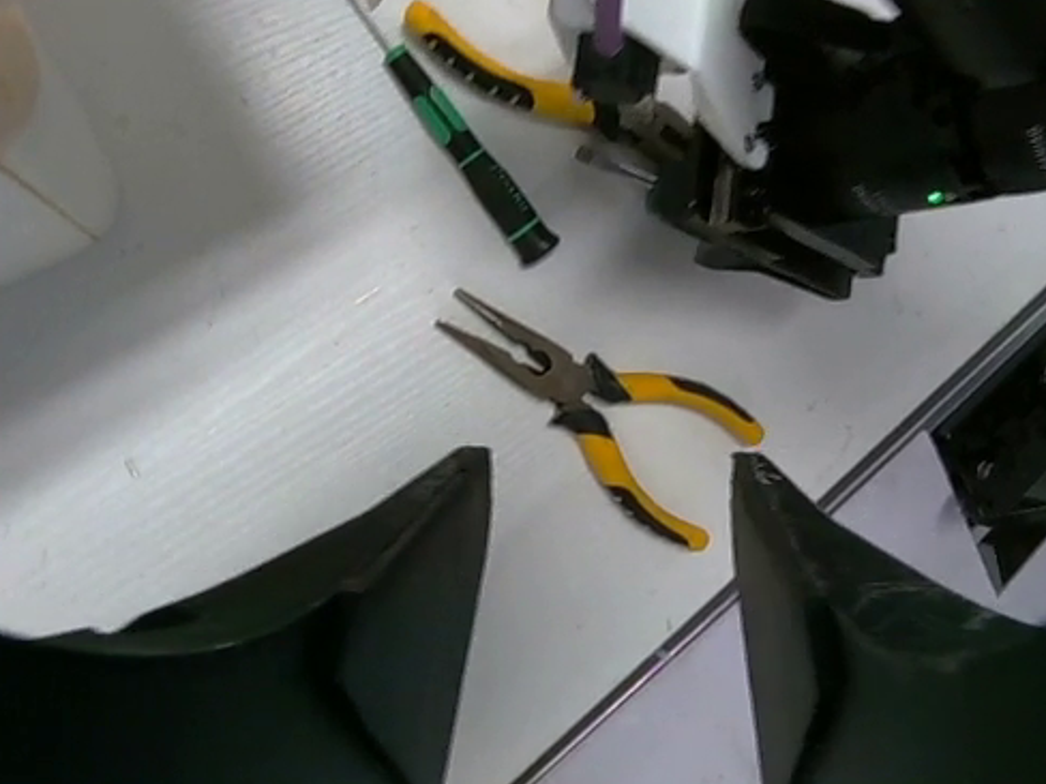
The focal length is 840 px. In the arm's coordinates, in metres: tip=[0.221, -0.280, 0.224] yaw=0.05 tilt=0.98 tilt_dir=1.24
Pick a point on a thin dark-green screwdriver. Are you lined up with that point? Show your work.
Thin dark-green screwdriver: at (494, 185)
Going straight down, the gripper lands at: (371, 415)
Error right in the image ≈ 0.045 m
Error up in the image ≈ 0.093 m
Image right, in the arm's axes = (cos(yaw), sin(yaw)) = (cos(0.05), sin(0.05)) = (0.999, 0.050)
Image up, in the arm's axes = (-sin(yaw), cos(yaw)) = (-0.050, 0.999)
Move = error right × image right + error up × image up = 0.045 × (0.999, 0.050) + 0.093 × (-0.050, 0.999) = (0.040, 0.095) m
Goal = tip + move = (0.221, -0.280) + (0.040, 0.095) = (0.261, -0.185) m
Length of the move = √(0.040² + 0.095²) = 0.103 m
Lined up (within 0.02 m)? 0.103 ≥ 0.02, so no
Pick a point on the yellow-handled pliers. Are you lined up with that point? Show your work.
Yellow-handled pliers: at (556, 378)
Going straight down, the gripper lands at: (371, 415)
Error right in the image ≈ 0.074 m
Error up in the image ≈ 0.014 m
Image right, in the arm's axes = (cos(yaw), sin(yaw)) = (cos(0.05), sin(0.05)) = (0.999, 0.050)
Image up, in the arm's axes = (-sin(yaw), cos(yaw)) = (-0.050, 0.999)
Move = error right × image right + error up × image up = 0.074 × (0.999, 0.050) + 0.014 × (-0.050, 0.999) = (0.073, 0.018) m
Goal = tip + move = (0.221, -0.280) + (0.073, 0.018) = (0.294, -0.262) m
Length of the move = √(0.073² + 0.018²) = 0.075 m
Lined up (within 0.02 m)? 0.075 ≥ 0.02, so no
